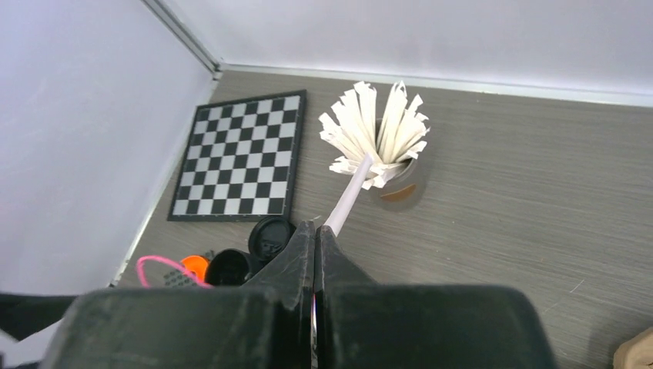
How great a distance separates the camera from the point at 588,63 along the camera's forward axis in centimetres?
53.6

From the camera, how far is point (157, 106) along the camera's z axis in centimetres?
85.4

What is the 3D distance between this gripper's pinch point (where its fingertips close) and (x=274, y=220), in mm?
503

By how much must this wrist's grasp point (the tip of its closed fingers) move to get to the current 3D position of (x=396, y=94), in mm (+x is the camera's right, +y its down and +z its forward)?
(102, -143, 294)

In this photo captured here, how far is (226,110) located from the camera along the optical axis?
834 mm

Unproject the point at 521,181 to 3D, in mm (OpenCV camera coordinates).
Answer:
(336, -12, 558)

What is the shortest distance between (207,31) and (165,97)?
0.201 meters

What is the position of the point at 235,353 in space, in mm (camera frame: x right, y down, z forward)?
(-8, 15, 30)

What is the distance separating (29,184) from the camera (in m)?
0.655

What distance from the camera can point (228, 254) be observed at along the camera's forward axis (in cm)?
57.0

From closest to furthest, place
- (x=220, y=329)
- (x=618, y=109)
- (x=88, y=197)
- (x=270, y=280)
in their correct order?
(x=220, y=329)
(x=270, y=280)
(x=618, y=109)
(x=88, y=197)

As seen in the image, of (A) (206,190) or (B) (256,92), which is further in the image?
(B) (256,92)

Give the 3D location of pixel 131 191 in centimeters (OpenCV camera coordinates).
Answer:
(-48.8, 0.6, 84.5)

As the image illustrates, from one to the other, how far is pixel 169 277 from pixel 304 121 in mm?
459

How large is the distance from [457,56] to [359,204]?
334 mm

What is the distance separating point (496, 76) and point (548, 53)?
0.315ft

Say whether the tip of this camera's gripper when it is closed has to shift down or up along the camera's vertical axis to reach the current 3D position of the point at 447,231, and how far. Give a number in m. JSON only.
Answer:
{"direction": "down", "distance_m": 0.055}

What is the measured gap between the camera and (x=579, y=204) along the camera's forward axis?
51.7cm

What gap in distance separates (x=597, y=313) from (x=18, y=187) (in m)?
1.010

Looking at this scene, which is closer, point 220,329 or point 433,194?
point 220,329

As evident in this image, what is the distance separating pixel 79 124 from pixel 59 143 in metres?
0.056

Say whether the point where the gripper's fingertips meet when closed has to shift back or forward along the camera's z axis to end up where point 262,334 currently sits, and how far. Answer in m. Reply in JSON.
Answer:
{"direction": "back", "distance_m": 0.114}

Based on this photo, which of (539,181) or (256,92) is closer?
(539,181)

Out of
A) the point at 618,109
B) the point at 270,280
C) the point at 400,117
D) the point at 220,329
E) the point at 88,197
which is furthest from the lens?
the point at 88,197

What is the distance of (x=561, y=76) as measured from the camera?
1.892 ft

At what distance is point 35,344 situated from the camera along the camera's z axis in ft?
2.429

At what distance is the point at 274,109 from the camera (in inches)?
30.70
